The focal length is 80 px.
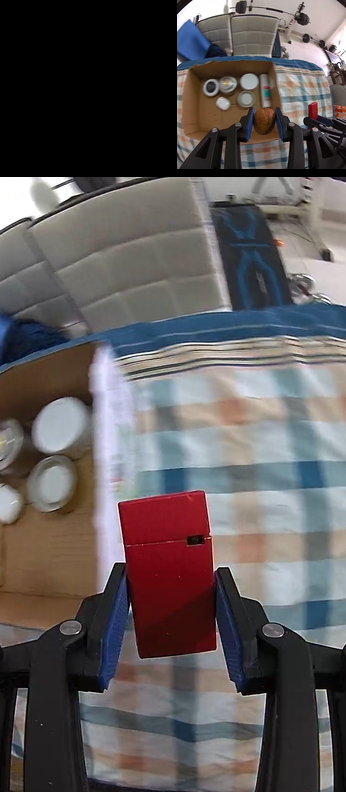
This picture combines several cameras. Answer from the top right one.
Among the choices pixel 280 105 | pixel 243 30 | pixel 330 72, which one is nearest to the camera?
pixel 280 105

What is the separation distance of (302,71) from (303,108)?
21.4 centimetres

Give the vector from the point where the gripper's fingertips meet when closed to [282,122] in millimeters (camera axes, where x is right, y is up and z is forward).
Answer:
(18, 0, -51)

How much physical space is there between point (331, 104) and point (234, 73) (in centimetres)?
60.8

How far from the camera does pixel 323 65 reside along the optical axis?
169.2cm

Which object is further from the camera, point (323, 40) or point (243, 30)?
point (323, 40)

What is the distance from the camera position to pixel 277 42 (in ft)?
4.645

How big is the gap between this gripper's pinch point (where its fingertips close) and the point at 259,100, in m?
0.212

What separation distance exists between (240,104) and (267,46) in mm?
689

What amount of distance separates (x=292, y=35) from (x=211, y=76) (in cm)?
240.8

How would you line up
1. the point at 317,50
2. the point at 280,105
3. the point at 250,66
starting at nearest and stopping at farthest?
the point at 280,105 → the point at 250,66 → the point at 317,50

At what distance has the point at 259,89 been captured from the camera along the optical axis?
356 mm

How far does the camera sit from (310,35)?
1.910 metres

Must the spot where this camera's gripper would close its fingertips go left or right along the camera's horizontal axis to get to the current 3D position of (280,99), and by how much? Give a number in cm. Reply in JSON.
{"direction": "right", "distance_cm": 5.5}

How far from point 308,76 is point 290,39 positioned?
6.151 ft

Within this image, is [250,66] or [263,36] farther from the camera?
[263,36]

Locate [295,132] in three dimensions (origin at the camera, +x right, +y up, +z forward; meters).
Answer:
(0.032, -0.044, 0.059)

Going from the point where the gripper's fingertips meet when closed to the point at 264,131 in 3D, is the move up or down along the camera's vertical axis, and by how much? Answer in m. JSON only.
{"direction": "down", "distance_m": 0.023}

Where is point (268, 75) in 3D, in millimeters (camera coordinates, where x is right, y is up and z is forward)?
(29, 40, 352)

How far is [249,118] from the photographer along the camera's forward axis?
90mm

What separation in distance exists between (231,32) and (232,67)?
518 millimetres

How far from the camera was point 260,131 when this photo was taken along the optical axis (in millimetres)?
95

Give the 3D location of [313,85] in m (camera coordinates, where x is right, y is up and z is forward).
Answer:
(0.319, -0.001, 0.408)

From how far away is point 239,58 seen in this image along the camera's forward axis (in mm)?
399

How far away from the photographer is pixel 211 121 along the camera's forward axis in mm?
267

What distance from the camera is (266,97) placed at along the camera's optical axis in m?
0.316
